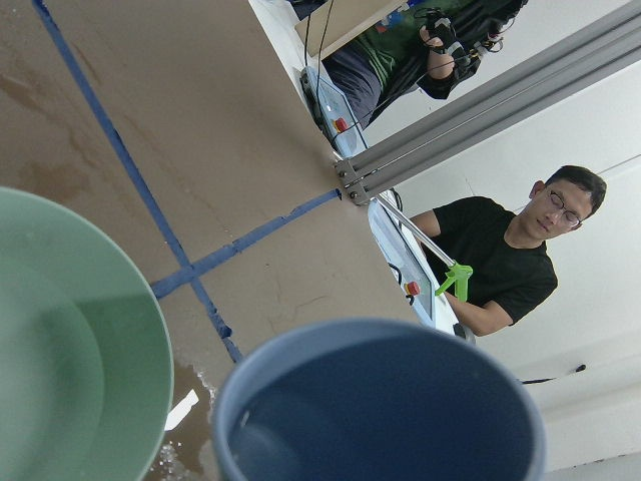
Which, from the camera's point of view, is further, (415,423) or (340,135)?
(340,135)

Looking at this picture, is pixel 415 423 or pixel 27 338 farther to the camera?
pixel 27 338

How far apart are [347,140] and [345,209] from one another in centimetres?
48.6

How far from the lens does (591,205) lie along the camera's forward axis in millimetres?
1356

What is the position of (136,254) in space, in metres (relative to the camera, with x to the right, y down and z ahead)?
(-0.106, 0.009, 0.265)

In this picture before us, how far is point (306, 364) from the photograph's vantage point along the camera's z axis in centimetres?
16.0

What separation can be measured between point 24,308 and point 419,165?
1.651ft

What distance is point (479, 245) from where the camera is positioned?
158.6 centimetres

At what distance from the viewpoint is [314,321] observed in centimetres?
40.9

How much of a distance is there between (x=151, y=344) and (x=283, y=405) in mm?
73

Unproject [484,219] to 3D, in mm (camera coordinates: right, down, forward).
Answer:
(567, -66, 1615)

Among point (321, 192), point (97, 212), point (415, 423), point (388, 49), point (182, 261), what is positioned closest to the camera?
point (415, 423)

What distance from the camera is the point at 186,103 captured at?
383mm

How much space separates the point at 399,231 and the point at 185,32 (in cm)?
76.8

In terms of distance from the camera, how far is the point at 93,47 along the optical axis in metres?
0.311

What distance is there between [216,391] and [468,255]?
4.706ft

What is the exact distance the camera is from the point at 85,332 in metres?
0.198

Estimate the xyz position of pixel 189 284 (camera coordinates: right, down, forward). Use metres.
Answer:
(-0.083, 0.028, 0.292)

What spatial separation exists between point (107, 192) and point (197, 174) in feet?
0.306

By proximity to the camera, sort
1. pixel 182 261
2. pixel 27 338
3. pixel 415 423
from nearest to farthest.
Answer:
pixel 415 423
pixel 27 338
pixel 182 261

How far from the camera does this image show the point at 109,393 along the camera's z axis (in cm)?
19.0

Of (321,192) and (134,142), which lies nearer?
(134,142)

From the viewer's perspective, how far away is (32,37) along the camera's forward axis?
0.876ft
